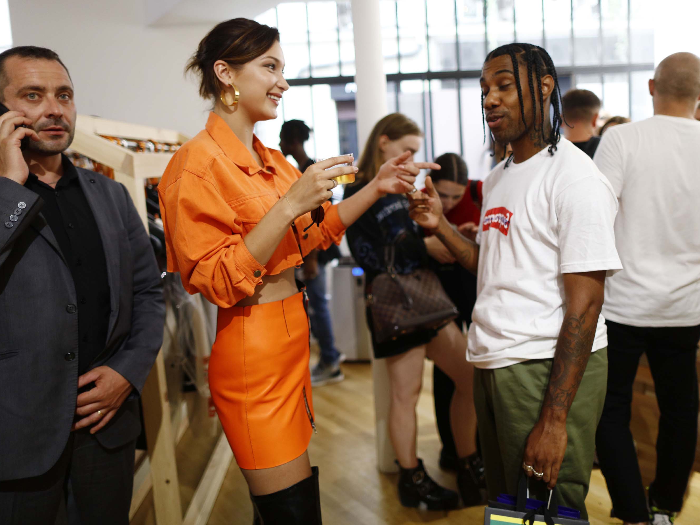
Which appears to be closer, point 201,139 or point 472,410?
point 201,139

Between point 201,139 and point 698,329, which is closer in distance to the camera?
point 201,139

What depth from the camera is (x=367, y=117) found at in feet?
9.14

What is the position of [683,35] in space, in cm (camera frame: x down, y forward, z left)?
(-318, 758, -469)

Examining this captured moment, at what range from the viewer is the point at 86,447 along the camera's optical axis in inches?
59.7

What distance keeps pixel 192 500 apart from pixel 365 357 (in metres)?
2.55

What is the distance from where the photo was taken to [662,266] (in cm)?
197

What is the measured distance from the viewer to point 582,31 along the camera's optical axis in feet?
25.7

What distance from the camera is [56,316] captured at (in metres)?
1.40

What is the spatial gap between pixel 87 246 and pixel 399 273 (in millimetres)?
1267

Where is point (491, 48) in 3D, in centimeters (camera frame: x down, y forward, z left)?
(-314, 789, -208)

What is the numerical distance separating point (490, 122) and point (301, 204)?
0.62 m

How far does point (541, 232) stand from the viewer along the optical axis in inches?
53.4

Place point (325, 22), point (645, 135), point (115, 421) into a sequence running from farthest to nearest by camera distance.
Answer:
point (325, 22) → point (645, 135) → point (115, 421)

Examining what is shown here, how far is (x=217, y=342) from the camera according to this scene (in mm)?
1446

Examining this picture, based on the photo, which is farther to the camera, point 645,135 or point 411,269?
point 411,269

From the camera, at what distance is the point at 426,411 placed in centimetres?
357

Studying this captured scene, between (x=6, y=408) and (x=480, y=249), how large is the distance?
1355 mm

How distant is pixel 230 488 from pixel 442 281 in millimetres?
1515

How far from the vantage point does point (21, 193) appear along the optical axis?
1284 mm

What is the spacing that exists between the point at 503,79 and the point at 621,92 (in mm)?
7658

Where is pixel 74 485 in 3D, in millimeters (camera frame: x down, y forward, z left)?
(635, 1517, 784)

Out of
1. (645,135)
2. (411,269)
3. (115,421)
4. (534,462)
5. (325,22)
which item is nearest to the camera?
(534,462)
